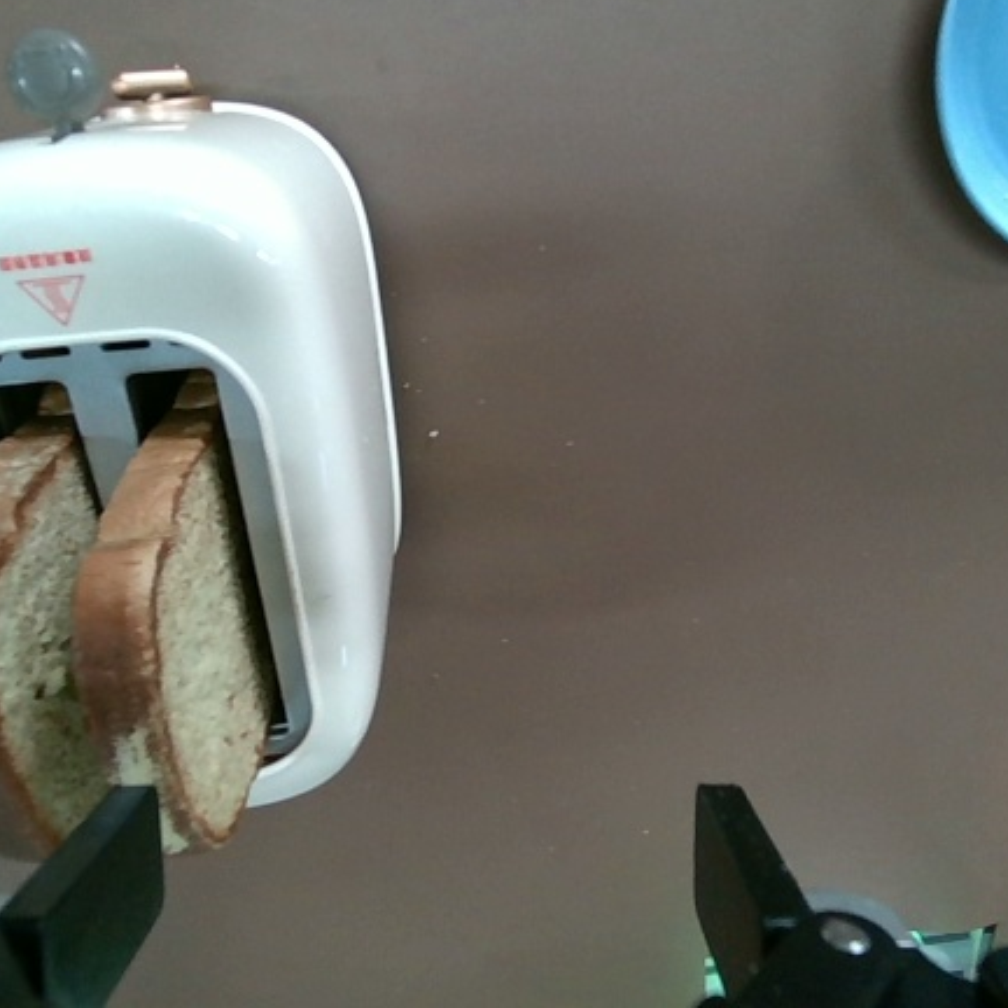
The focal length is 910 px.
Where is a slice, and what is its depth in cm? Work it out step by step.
Location: (171, 670)
Edge pixels: (147, 437), (188, 851)
Size in the image = √((188 − 147)² + (851 − 437)²) = 416 px
Actual size ≈ 11.0 cm
Depth = focal length × actual size ÷ size in the image = 910 × 11.0 ÷ 416 = 24.1 cm
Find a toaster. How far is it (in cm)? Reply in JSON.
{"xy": [136, 248], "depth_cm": 23.0}
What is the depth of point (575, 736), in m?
0.51
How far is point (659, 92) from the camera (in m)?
0.38
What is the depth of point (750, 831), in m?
0.13
